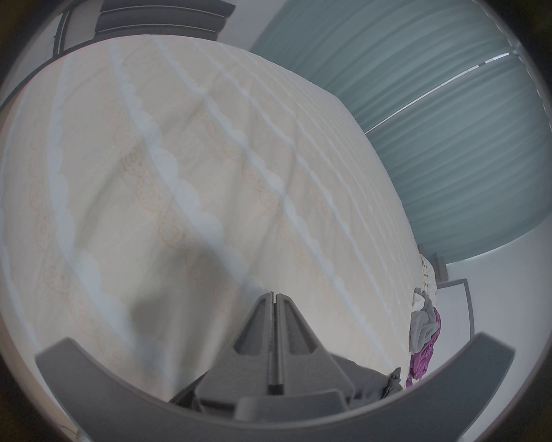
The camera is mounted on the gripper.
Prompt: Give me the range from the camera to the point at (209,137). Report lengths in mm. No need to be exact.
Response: Roughly 116 mm.

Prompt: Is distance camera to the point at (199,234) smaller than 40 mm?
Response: No.

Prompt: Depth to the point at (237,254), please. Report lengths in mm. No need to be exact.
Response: Roughly 102 mm.

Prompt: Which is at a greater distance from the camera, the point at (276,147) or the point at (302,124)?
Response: The point at (302,124).

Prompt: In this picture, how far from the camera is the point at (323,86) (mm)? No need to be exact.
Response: Roughly 1097 mm.

